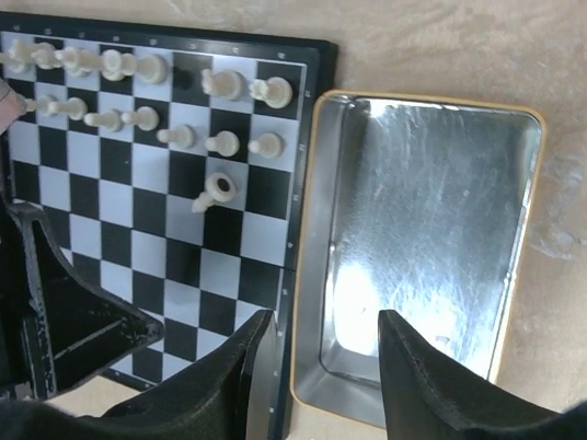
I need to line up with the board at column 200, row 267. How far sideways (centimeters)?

9.2 cm left

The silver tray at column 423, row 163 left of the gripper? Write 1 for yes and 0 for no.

0

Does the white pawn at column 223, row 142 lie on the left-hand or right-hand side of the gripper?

left

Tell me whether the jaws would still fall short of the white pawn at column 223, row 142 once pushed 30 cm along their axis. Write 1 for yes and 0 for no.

0

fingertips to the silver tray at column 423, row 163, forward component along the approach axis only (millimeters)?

about 145 mm

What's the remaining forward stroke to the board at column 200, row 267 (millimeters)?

about 135 mm

